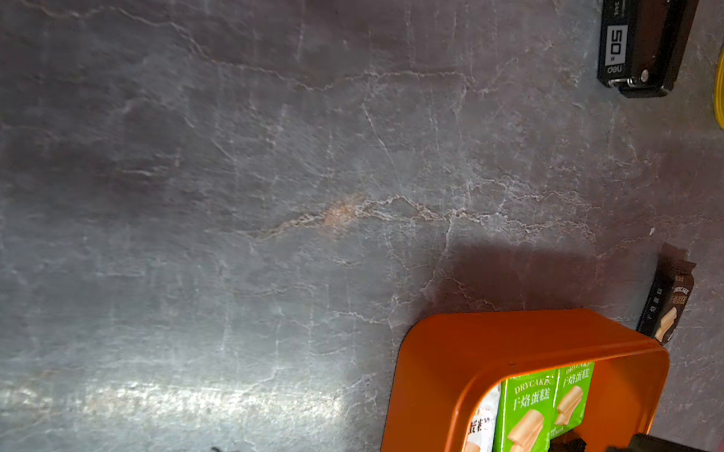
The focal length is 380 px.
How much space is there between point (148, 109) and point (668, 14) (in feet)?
0.844

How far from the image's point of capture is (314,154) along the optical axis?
164mm

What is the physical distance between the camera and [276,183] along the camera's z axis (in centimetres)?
16.1

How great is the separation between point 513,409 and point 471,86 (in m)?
0.172

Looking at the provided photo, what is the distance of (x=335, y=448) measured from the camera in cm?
19.9

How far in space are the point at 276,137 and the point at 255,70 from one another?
0.023 m

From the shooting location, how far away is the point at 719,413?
45.8cm

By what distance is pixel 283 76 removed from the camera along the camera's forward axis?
154 millimetres

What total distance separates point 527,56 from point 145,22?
16.7 centimetres

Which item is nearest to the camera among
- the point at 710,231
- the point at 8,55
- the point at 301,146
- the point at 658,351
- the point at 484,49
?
the point at 8,55

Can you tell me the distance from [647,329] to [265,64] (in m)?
0.357

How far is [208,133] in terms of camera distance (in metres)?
0.149

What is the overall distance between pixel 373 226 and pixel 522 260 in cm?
10.8

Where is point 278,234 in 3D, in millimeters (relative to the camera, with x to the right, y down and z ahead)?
(-33, 4, 166)

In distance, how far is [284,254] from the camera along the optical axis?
0.168m

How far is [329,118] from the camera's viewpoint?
6.45 inches

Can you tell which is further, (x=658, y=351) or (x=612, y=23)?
(x=658, y=351)

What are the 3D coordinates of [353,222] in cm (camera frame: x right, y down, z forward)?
(-0.3, -0.1, 17.7)

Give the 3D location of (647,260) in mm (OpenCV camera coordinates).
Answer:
(245, 27, 287)

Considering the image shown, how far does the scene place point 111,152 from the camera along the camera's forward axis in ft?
0.460

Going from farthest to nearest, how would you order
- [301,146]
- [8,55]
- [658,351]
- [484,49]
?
1. [658,351]
2. [484,49]
3. [301,146]
4. [8,55]

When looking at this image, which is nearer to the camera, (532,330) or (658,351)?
(532,330)

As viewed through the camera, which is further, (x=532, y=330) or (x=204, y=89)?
(x=532, y=330)
